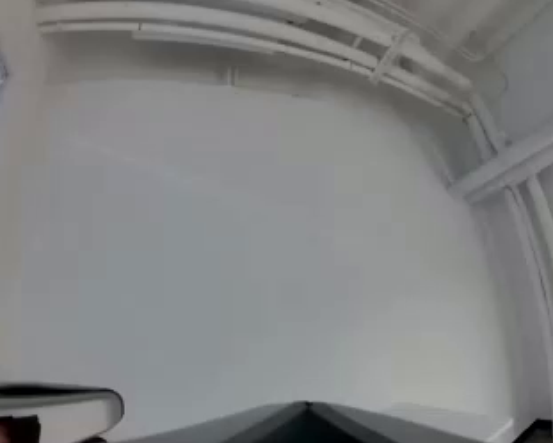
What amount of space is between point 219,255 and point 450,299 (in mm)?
1330

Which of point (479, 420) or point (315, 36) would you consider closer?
point (479, 420)

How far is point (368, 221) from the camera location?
140.8cm

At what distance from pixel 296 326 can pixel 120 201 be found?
3.005ft

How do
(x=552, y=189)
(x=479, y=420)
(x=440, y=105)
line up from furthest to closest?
(x=440, y=105), (x=552, y=189), (x=479, y=420)

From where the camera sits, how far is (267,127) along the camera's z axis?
1506mm

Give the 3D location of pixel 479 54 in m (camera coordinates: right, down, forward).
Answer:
(1.575, -1.460, 1.708)

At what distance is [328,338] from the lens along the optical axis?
3.459 feet

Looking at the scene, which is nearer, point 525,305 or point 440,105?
point 525,305

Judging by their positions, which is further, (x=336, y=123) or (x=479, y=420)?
(x=336, y=123)

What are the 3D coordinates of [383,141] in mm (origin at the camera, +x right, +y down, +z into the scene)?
(720, -573, 1763)

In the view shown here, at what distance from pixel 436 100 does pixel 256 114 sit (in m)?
1.339

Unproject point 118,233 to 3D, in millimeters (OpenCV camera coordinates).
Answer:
(-645, 33, 1036)

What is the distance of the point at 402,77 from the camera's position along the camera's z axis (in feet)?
5.315

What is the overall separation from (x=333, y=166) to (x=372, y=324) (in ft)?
2.928

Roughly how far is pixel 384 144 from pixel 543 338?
1.722 meters

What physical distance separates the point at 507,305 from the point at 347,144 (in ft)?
5.429

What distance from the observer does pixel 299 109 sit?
1.654 meters

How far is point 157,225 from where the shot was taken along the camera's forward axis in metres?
1.097

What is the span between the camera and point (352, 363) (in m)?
1.027

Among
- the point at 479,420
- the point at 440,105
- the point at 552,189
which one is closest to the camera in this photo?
the point at 479,420

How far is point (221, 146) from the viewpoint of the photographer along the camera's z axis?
4.467 ft

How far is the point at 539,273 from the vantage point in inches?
48.85
